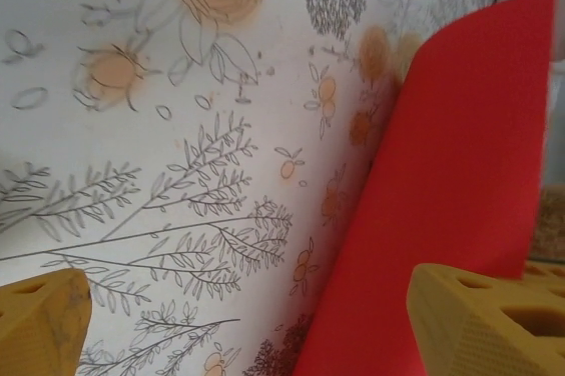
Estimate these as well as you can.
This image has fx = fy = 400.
Along where the gripper points, the separation between its tips and the red paper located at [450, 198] is 2.3 inches.
In this image, the red paper sits on the gripper's right.
